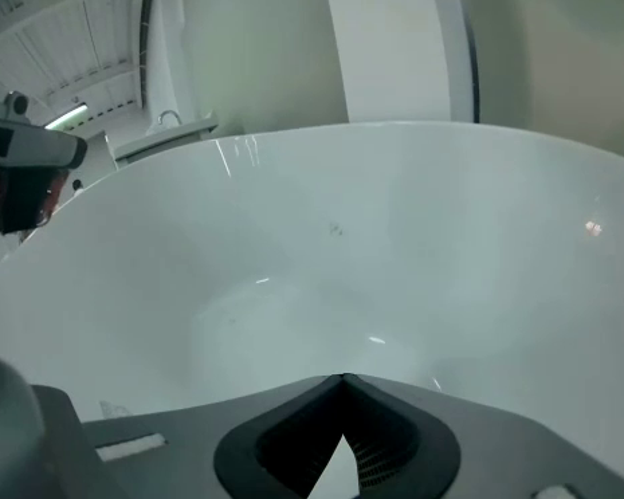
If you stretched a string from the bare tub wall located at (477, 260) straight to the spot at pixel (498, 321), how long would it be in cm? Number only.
9.8

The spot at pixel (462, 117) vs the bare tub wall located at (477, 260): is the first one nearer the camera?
No

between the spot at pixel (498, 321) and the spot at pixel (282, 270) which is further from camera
spot at pixel (282, 270)

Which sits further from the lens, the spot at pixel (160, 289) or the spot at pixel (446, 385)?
spot at pixel (160, 289)

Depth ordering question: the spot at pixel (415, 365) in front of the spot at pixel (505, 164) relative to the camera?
No

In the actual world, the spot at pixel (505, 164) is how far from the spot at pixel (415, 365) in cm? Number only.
36.5

